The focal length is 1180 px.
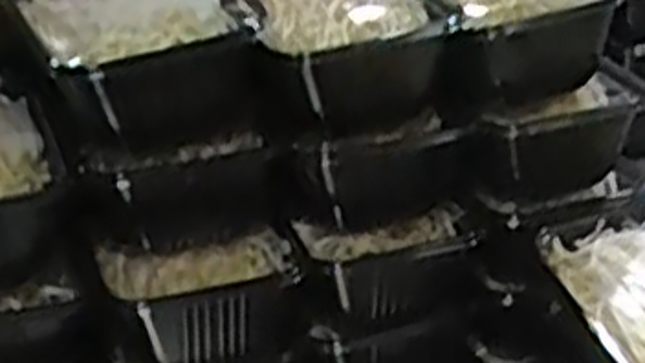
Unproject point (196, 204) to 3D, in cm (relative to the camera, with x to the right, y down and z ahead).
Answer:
(-7.1, 1.3, 67.7)

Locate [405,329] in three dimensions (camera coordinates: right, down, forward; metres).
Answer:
(0.053, 0.094, 0.747)

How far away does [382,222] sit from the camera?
2.364ft

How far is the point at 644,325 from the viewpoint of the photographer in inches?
24.15

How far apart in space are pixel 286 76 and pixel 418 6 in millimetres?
88

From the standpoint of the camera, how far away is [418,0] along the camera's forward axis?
696 mm

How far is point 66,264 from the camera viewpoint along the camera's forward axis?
2.214ft

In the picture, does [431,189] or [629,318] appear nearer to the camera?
[629,318]

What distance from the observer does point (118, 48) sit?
0.628 meters

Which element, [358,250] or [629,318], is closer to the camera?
[629,318]

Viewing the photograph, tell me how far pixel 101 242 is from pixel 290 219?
114mm

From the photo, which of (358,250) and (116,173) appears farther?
(358,250)

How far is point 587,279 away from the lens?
65.9cm

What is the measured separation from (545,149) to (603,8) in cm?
9.4

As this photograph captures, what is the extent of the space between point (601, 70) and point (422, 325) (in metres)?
0.200

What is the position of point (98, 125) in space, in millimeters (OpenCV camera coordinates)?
(-121, -30, 648)

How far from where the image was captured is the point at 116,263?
69.5cm

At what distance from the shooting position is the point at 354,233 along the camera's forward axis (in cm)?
72.0

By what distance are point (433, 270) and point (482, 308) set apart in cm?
6.3

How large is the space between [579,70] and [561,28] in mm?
38

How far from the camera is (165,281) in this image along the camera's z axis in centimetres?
67.6
